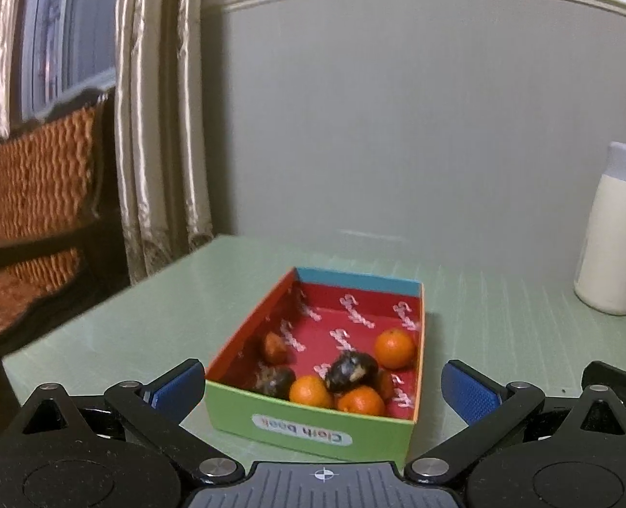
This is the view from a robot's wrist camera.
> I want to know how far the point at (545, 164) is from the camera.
~52.8 cm.
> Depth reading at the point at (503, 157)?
~56.0 cm.
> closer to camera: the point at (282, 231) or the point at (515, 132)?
The point at (515, 132).
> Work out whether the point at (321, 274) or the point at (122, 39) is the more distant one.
The point at (122, 39).
